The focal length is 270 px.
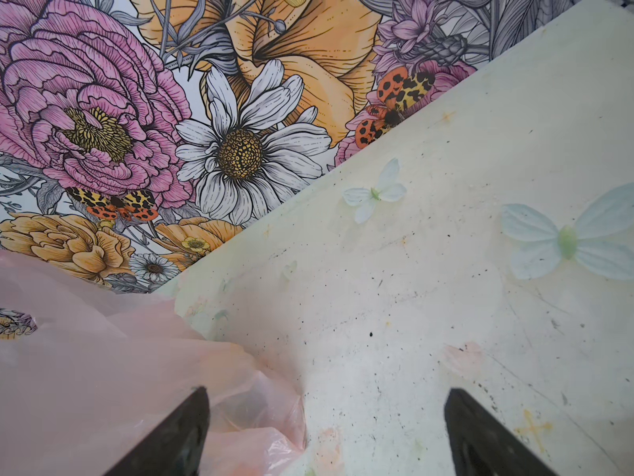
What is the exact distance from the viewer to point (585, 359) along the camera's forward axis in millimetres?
194

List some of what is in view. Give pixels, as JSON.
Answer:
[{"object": "bag", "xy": [78, 371]}]

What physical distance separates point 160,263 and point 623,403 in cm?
85.3

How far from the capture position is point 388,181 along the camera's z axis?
1.362 ft

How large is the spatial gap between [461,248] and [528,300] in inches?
3.11

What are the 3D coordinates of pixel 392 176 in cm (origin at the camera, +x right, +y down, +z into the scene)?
(11.9, -8.8, 41.5)

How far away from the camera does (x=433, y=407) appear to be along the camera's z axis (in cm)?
24.2

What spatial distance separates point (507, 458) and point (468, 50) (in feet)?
1.638

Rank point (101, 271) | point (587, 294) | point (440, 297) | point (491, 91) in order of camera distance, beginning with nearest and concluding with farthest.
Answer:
point (587, 294)
point (440, 297)
point (491, 91)
point (101, 271)

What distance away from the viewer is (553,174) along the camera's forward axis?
0.887 feet

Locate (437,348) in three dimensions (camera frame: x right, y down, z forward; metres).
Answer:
(0.124, 0.106, 0.263)

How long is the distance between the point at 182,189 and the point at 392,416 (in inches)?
20.85

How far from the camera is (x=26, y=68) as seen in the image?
1.309 feet

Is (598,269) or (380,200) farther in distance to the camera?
(380,200)

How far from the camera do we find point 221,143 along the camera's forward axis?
49.1 cm

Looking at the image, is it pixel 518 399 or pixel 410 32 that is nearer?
pixel 518 399

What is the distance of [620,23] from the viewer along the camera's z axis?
300mm

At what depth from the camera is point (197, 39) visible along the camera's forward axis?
38.1cm
